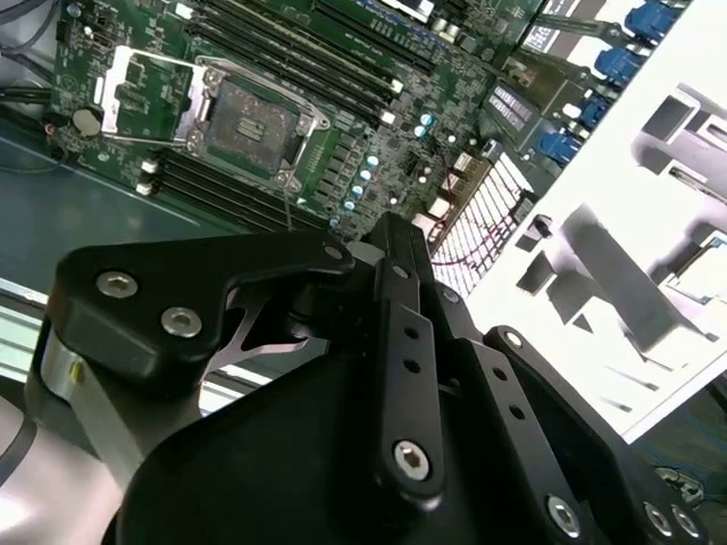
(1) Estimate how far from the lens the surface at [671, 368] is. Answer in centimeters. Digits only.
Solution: 47
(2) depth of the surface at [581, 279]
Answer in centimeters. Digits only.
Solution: 40
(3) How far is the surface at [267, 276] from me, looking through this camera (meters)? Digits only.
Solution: 0.10
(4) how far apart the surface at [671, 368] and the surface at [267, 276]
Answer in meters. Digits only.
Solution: 0.53
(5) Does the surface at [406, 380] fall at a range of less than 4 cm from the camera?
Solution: nope
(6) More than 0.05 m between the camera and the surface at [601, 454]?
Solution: yep
